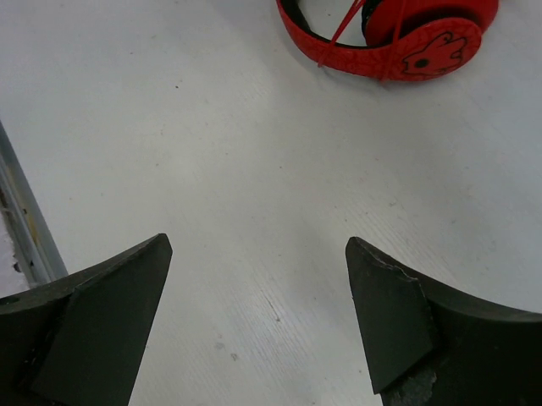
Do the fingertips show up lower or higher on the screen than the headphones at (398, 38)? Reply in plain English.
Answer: The fingertips are lower in the 2D image.
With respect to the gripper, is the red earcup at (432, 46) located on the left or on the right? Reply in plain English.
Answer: Right, that's it.
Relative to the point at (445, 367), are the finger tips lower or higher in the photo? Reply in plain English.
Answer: The finger tips are higher in the photo.
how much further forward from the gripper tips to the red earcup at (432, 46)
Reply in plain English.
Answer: 15.0 centimetres more.
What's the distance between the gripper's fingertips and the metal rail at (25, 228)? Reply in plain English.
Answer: About 32.8 centimetres.
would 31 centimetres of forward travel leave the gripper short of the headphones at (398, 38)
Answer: No.
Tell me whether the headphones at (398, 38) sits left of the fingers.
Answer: No.
